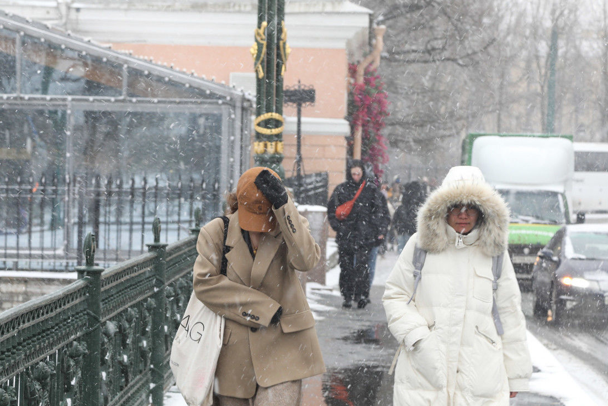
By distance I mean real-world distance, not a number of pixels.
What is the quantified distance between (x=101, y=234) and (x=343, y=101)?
440 inches

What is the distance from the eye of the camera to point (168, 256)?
655 centimetres

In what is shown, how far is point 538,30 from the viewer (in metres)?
55.8

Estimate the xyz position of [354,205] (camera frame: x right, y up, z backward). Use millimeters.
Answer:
(631, -31, -11568)

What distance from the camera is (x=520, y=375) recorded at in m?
4.37

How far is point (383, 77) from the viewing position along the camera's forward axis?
32.7m

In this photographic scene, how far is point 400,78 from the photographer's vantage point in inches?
1658

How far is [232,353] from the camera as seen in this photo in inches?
161

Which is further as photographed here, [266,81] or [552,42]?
[552,42]

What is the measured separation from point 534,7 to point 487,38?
18731 mm

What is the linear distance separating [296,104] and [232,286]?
1565 centimetres

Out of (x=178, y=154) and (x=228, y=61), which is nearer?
(x=178, y=154)

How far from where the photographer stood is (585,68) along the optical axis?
66374 millimetres

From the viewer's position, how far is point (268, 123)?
9210 mm

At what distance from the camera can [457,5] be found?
28.2 metres

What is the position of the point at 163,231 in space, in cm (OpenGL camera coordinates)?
(-196, -40, -1294)

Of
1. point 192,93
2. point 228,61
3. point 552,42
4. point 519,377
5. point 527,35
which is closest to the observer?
point 519,377

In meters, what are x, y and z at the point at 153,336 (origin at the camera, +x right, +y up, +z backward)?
(-1.02, -0.90, -6.31)

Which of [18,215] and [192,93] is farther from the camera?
[192,93]

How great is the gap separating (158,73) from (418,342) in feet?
34.1

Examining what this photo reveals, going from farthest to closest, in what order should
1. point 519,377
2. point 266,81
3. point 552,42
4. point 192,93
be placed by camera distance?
point 552,42, point 192,93, point 266,81, point 519,377

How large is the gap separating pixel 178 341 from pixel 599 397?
5.18 m

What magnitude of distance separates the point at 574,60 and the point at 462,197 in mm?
62796
